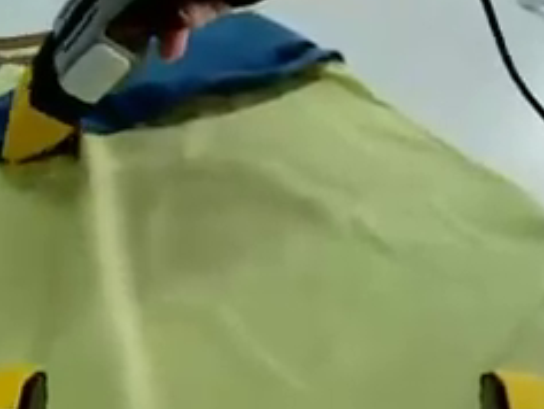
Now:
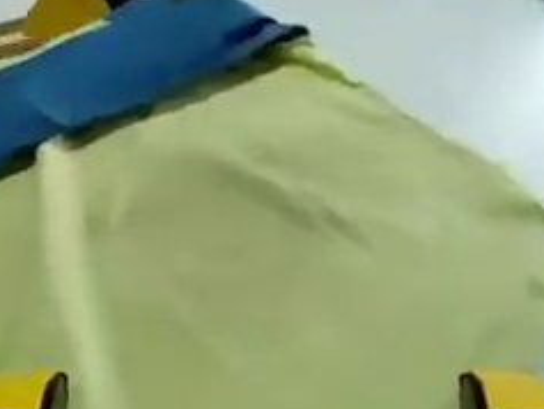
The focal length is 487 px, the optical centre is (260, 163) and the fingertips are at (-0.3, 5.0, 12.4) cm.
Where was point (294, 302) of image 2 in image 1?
[323, 305]
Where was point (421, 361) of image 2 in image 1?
[441, 366]
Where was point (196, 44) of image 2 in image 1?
[233, 61]
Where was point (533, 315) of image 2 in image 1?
out of view
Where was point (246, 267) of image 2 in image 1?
[279, 271]
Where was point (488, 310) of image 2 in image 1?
[506, 321]
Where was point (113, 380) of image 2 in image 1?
[150, 373]
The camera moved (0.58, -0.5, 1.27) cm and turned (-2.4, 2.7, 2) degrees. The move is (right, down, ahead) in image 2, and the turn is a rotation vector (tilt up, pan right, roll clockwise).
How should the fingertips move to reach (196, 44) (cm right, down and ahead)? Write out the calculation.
In image 1: (233, 61)
Lens distortion: small
Without the rotation = (233, 61) rotated by (2.4, -2.7, -2) degrees = (206, 40)
Disparity in x = 206 - 196 = 10 px
Pixels from centre = 206 - 260 = -54 px
Depth = (focal length * move right - pixels from centre * move ahead) / disparity = (487 * 0.58 - (-54) * 1.27) / 10 = (282.46 - (-68.58)) / 10 = 351.04 / 10 = 35.1 cm
Right of the camera: about -4.8 cm
Down from the camera: about -8.7 cm
From the fingertips = (right, down, depth) - fingertips = (-4.8, -8.7, 35.1) - (-0.3, 5.0, 12.4) = (-4.5, -13.7, 22.7) cm
Would closing now pinch that exact spot? no
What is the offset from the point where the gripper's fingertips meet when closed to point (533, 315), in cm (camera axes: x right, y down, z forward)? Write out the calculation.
In image 1: out of view, so can't triangulate
Estimated depth: about 20.3 cm
Right of the camera: about 13.4 cm
Down from the camera: about 7.5 cm
From the fingertips = (right, down, depth) - fingertips = (13.4, 7.5, 20.3) - (-0.3, 5.0, 12.4) = (13.7, 2.5, 7.9) cm
Would closing now pinch that exact spot? no
